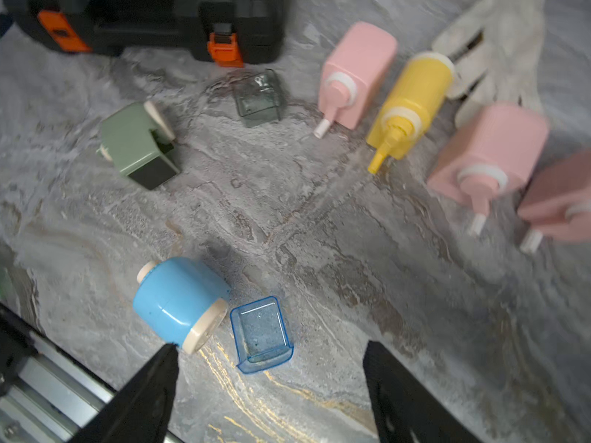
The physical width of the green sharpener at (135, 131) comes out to 7 centimeters.
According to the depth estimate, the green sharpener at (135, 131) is 28 centimeters from the camera.
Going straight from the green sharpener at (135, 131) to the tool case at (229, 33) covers 16 centimeters.
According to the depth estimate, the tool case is 31 centimeters from the camera.
